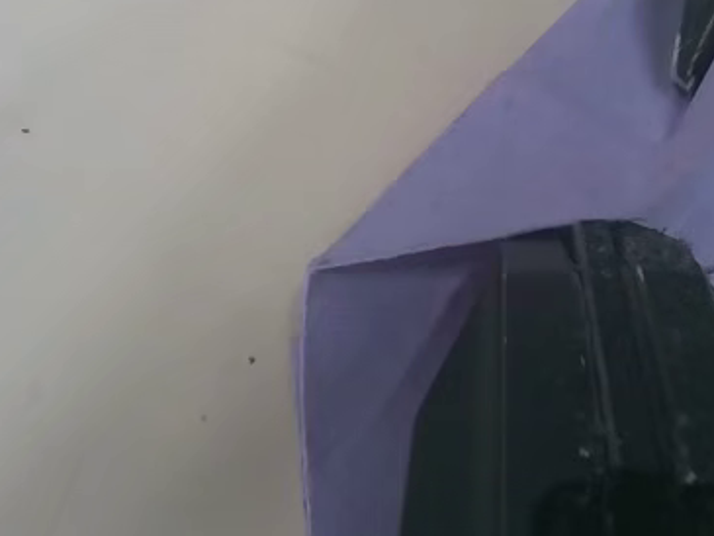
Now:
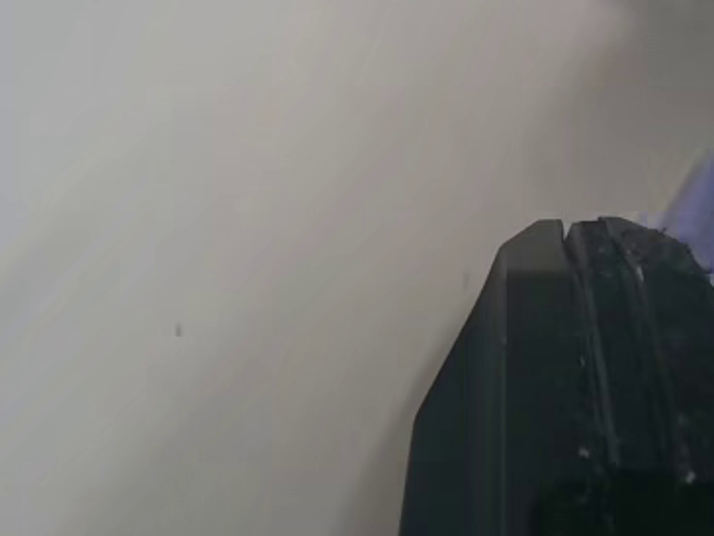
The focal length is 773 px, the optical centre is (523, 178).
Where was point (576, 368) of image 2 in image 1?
on the gripper
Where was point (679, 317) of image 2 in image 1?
on the gripper
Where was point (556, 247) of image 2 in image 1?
on the gripper
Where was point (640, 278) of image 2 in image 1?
on the gripper
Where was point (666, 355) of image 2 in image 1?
on the gripper
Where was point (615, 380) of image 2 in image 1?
on the gripper
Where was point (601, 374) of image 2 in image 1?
on the gripper
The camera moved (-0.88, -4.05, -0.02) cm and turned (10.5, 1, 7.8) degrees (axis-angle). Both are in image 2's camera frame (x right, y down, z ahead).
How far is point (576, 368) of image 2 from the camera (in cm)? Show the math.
In image 1: it moves with the camera, so can't triangulate
Estimated depth ≈ 6.3 cm
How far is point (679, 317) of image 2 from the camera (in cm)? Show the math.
In image 1: it moves with the camera, so can't triangulate
Estimated depth ≈ 6.7 cm
